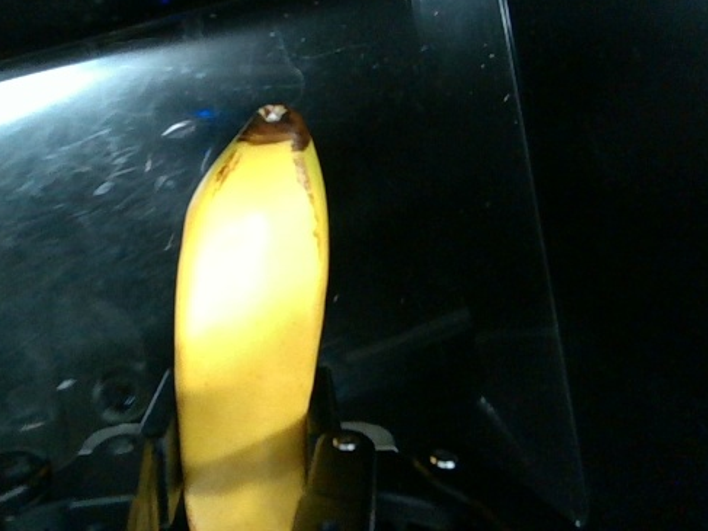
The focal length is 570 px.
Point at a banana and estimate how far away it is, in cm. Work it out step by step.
Position in the image: (252, 282)
Opposite edges: (177, 312), (322, 325)
Apparent size = sqrt((322 - 177)^2 + (325 - 312)^2) = 146 px
True size ≈ 3.4 cm
Depth = focal length * true size / apparent size = 570 * 3.4 / 146 = 13.3 cm
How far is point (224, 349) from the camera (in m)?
0.13
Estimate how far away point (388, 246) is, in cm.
18.7
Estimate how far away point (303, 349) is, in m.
0.13
